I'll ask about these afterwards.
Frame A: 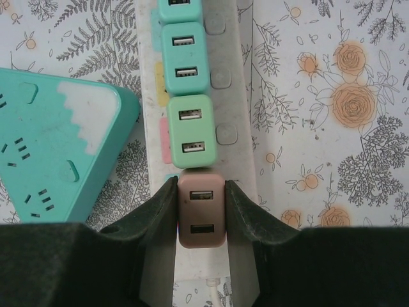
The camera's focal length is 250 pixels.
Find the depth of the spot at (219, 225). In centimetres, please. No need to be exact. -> 13
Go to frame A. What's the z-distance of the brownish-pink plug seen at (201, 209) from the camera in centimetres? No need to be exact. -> 13
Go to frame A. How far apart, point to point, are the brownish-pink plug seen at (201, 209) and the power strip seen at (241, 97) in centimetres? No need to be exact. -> 10
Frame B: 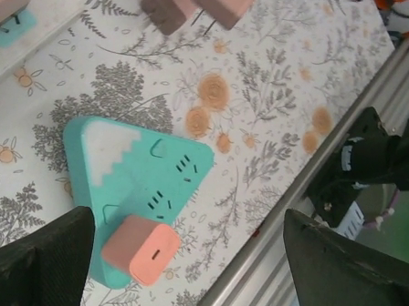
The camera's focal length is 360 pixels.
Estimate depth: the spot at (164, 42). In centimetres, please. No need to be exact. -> 36
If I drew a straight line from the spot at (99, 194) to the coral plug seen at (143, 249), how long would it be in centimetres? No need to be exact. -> 5
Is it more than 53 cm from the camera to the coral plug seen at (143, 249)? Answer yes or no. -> No
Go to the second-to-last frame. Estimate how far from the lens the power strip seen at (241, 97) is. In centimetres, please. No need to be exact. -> 19
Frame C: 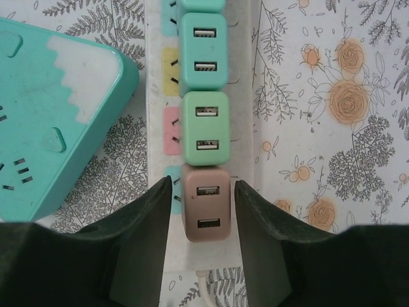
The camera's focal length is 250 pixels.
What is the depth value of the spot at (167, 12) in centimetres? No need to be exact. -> 17
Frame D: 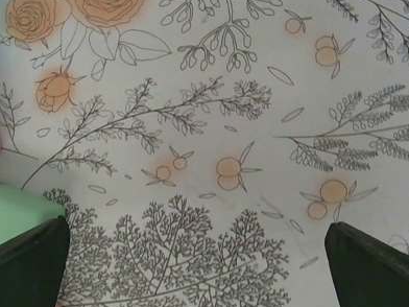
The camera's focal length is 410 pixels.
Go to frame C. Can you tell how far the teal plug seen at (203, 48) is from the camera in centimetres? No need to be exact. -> 13
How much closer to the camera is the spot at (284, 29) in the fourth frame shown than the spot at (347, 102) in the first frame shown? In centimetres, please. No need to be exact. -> 4
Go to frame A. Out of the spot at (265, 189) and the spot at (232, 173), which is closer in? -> spot at (232, 173)
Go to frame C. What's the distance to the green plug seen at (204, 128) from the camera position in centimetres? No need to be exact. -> 13
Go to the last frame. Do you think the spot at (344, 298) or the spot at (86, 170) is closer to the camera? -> spot at (344, 298)
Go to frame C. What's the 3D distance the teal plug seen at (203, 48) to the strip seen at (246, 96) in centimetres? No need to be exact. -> 6
